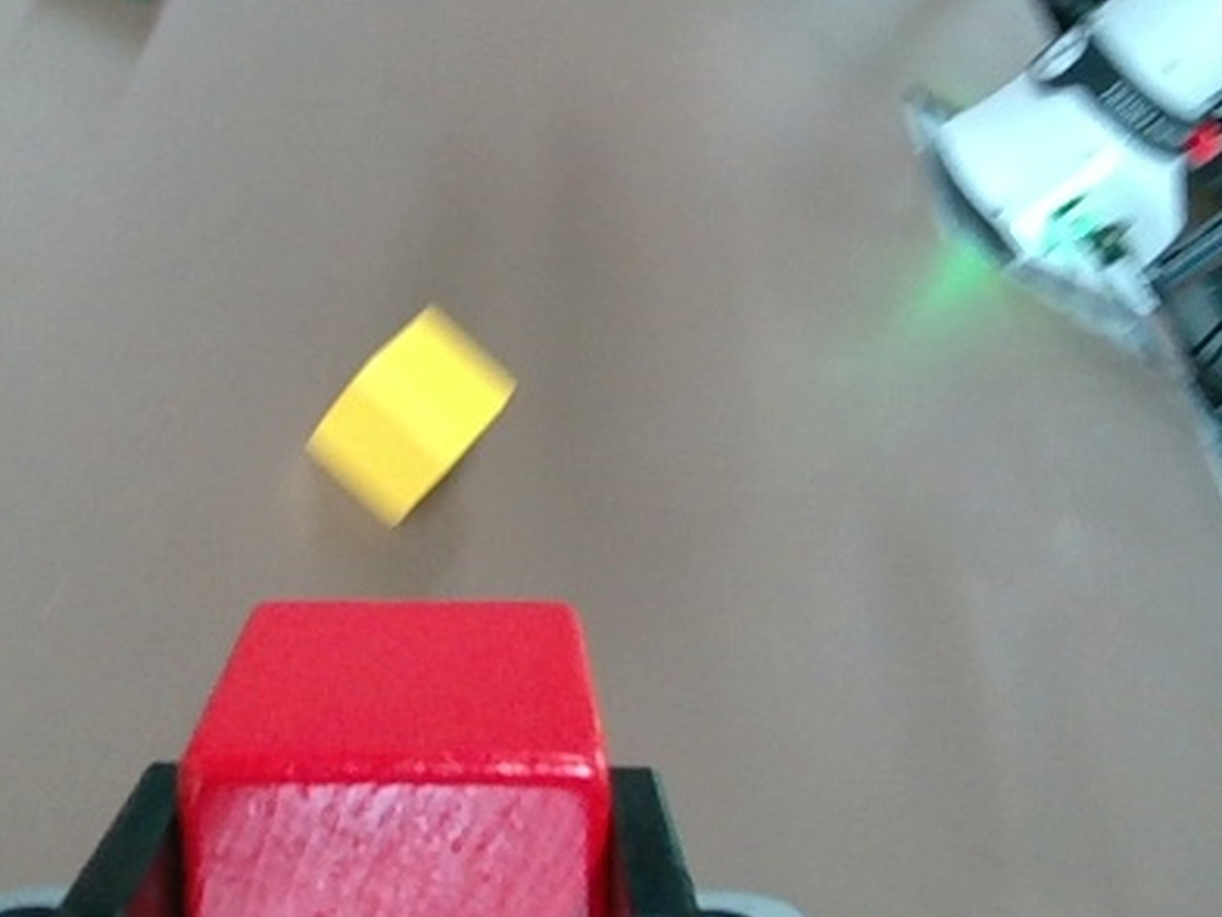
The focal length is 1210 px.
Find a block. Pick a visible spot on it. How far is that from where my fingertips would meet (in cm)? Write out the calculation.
Where the fingertips would meet: at (398, 829), depth ≈ 16.4 cm
Block: at (391, 771), depth ≈ 14.1 cm
Forward = object depth - fingertip depth = 14.1 - 16.4 = -2.3 cm
Right of the fingertips ≈ 0.1 cm
Down from the fingertips ≈ -1.6 cm
Straight-line distance = √(forward² + right² + down²) = √((-2.3)² + 0.1² + (-1.6)²) = 2.8 cm
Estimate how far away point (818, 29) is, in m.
1.023
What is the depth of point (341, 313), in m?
0.536
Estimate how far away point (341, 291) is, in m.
0.544
